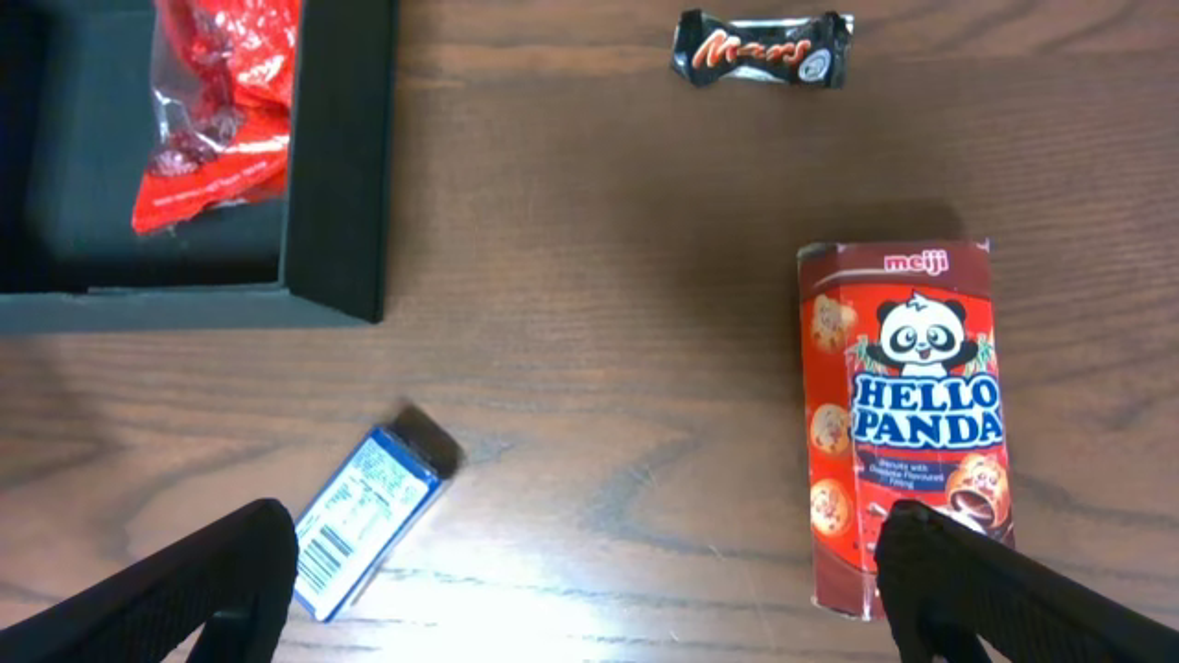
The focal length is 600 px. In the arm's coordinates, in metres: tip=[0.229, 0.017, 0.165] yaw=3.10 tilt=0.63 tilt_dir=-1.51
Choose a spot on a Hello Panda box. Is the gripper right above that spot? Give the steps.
Hello Panda box: pixel (903, 426)
Going straight down, the gripper lands at: (613, 482)
Error right in the picture ~ 0.110 m
Error up in the picture ~ 0.024 m
Picture right, in the arm's axes = (cos(yaw), sin(yaw)) = (cos(3.10), sin(3.10)) = (-0.999, 0.042)
Picture up, in the arm's axes = (-sin(yaw), cos(yaw)) = (-0.042, -0.999)
Move = error right * picture right + error up * picture up = 0.110 * (-0.999, 0.042) + 0.024 * (-0.042, -0.999) = (-0.111, -0.019) m
New position = tip + move = (0.229, 0.017) + (-0.111, -0.019) = (0.118, -0.002) m
Length of the move = sqrt((-0.111)**2 + (-0.019)**2) = 0.113 m
Lined up (within 0.02 m)? 0.113 >= 0.02, so no
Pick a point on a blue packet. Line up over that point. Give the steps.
Blue packet: pixel (369, 516)
Going straight down, the gripper lands at: (613, 482)
Error right in the picture ~ -0.102 m
Error up in the picture ~ -0.014 m
Picture right, in the arm's axes = (cos(yaw), sin(yaw)) = (cos(3.10), sin(3.10)) = (-0.999, 0.042)
Picture up, in the arm's axes = (-sin(yaw), cos(yaw)) = (-0.042, -0.999)
Move = error right * picture right + error up * picture up = -0.102 * (-0.999, 0.042) + (-0.014) * (-0.042, -0.999) = (0.102, 0.010) m
New position = tip + move = (0.229, 0.017) + (0.102, 0.010) = (0.331, 0.027) m
Length of the move = sqrt(0.102**2 + 0.010**2) = 0.102 m
Lined up before the move (within 0.02 m)? 0.102 >= 0.02, so no
